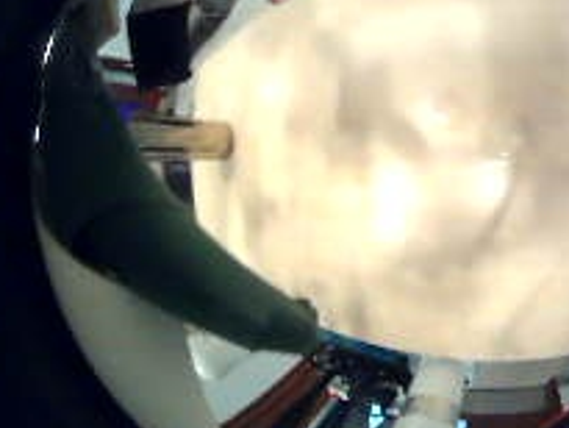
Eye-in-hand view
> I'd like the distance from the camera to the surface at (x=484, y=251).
19 cm
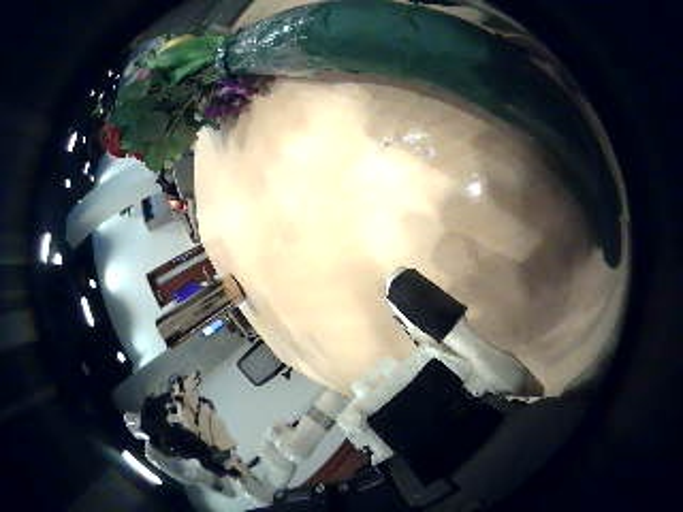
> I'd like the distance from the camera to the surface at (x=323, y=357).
28 cm
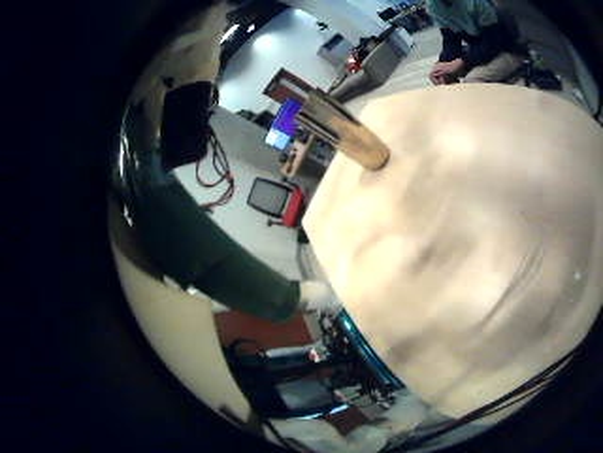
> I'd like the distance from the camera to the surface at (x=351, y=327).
36 cm
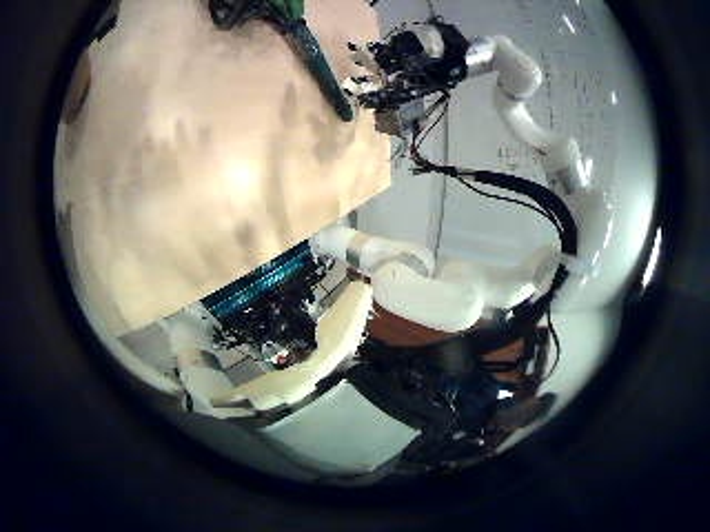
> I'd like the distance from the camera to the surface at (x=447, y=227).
110 cm
